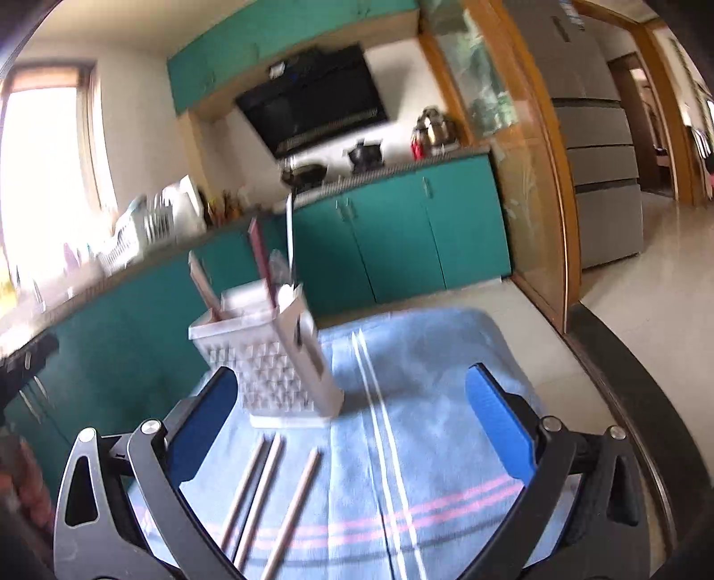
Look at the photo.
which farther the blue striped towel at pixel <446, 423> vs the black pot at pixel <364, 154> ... black pot
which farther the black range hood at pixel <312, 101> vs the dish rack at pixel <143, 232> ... black range hood
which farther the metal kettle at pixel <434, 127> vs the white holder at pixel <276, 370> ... metal kettle
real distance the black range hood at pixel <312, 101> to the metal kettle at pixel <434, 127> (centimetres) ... 81
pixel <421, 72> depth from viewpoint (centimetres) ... 147
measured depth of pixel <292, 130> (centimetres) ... 166
